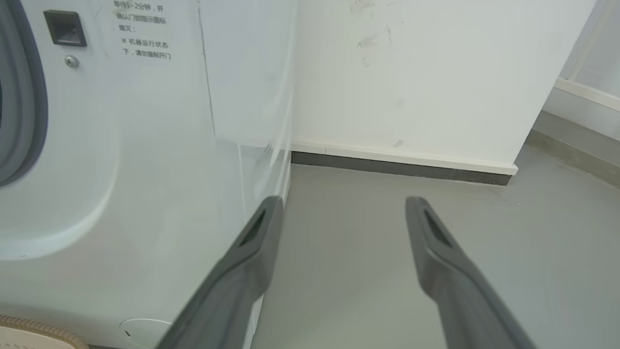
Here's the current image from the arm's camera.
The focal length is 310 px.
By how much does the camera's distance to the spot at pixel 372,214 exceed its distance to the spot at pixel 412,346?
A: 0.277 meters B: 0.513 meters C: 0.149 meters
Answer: A
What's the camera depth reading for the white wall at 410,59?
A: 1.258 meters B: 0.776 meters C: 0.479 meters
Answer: B
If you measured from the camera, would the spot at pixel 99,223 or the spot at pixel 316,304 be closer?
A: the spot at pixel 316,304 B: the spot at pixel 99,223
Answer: B
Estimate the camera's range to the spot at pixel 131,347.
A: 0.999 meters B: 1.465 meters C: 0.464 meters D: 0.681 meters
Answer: C
